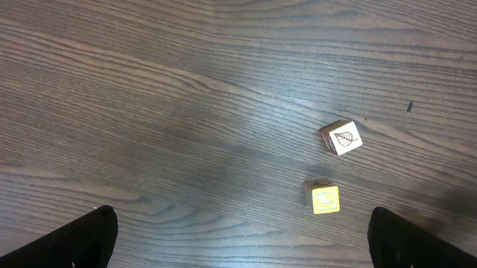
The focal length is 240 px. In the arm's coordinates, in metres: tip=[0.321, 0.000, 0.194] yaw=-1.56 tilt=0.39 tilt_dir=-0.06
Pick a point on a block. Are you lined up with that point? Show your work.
Block: pixel (340, 134)
Spot straight below the gripper: (234, 151)
Gap right in the image: about 0.117 m
Gap up in the image: about 0.024 m
Image right, in the arm's axes = (cos(yaw), sin(yaw)) = (cos(-1.56), sin(-1.56)) = (0.011, -1.000)
Image up, in the arm's axes = (-sin(yaw), cos(yaw)) = (1.000, 0.011)
Move = gap right * image right + gap up * image up = 0.117 * (0.011, -1.000) + 0.024 * (1.000, 0.011) = (0.025, -0.117) m
Target = tip + move = (0.321, 0.000) + (0.025, -0.117) = (0.346, -0.117) m
Distance to move = sqrt(0.025^2 + (-0.117)^2) = 0.120 m
Lined up (within 0.02 m)? 0.120 >= 0.02, so no
